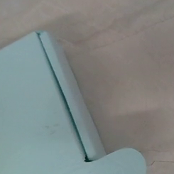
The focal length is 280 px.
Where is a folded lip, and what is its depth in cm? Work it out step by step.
Location: (69, 98)
Endpoints: (48, 33), (97, 158)
Size in the image = sqrt((97 - 48)^2 + (158 - 33)^2) = 134 px
Real size: about 9.7 cm
Depth = focal length * real size / size in the image = 280 * 9.7 / 134 = 20.3 cm
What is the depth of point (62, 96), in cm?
19.2
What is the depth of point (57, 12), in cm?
24.7
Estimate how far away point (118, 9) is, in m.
0.24
